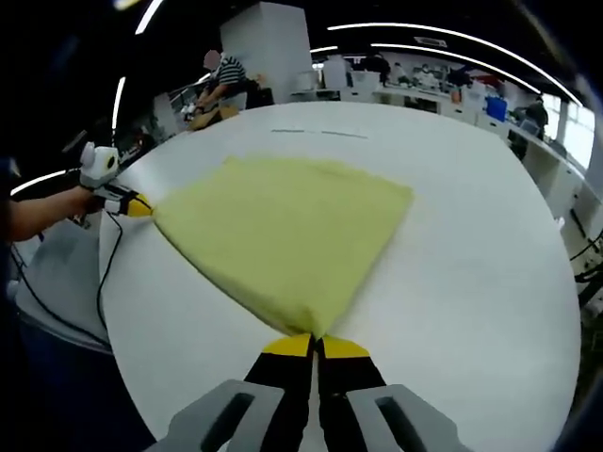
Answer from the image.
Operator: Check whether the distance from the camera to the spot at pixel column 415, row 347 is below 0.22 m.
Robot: Yep
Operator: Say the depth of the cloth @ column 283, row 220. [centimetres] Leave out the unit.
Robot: 20.3
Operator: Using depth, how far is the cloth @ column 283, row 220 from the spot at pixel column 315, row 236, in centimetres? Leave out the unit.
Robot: 4.3
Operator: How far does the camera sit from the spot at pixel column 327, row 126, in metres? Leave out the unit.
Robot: 0.484
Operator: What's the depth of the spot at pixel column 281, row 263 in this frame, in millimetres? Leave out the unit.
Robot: 164
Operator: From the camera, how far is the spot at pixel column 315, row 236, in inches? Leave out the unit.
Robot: 7.1
